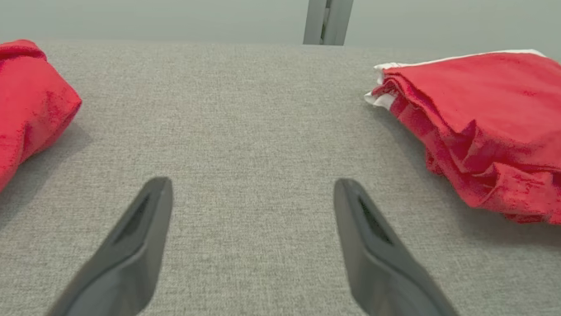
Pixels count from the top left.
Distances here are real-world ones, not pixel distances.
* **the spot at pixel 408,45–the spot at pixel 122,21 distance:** 51.8 centimetres
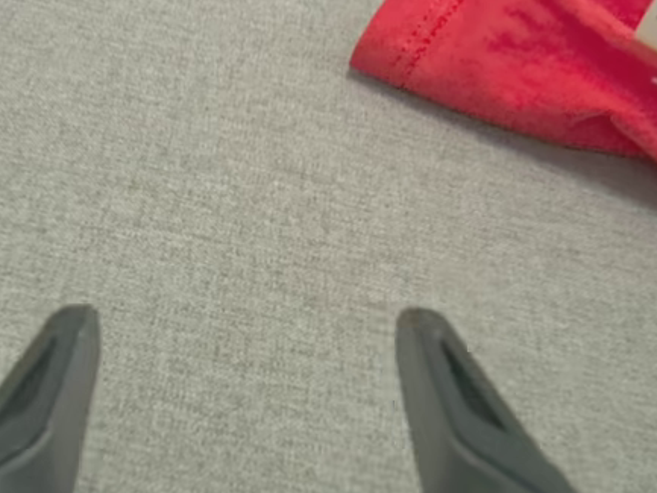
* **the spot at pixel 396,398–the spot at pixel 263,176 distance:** 6.6 centimetres
